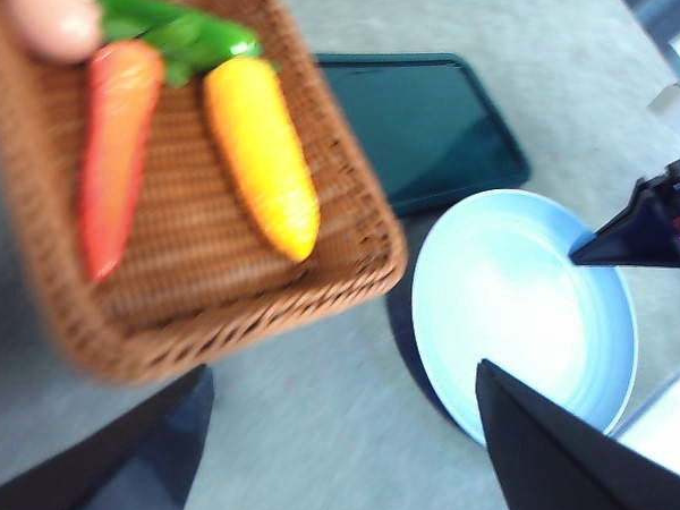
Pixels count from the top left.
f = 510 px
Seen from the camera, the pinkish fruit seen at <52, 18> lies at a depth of 297 mm.
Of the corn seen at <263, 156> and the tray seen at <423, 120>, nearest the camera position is the corn.
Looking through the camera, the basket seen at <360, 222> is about 332 mm away.
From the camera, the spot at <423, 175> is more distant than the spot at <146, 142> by 124 mm.
